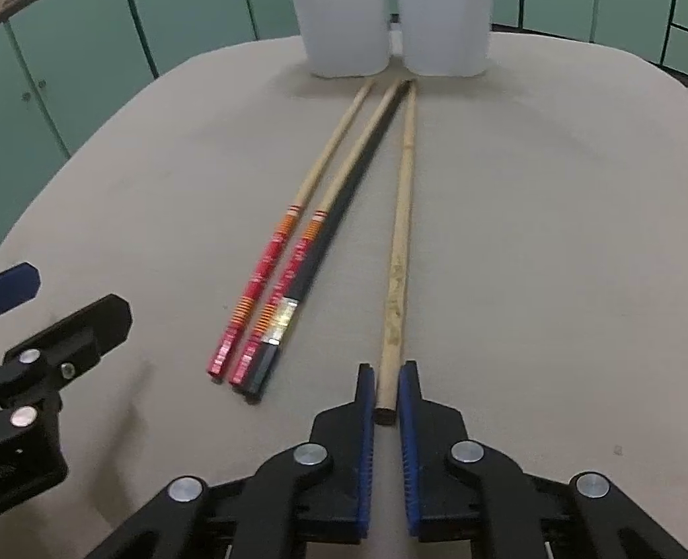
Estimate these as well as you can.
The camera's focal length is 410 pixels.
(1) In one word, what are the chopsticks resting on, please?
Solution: Table
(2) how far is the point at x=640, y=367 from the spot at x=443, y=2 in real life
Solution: Approx. 25.0 centimeters.
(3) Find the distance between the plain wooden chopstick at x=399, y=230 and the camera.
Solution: Approx. 17.3 centimeters.
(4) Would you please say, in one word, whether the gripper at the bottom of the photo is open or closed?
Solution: Open
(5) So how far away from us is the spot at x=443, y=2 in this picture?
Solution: Approx. 22.4 centimeters.
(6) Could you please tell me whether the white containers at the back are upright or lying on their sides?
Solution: They are upright
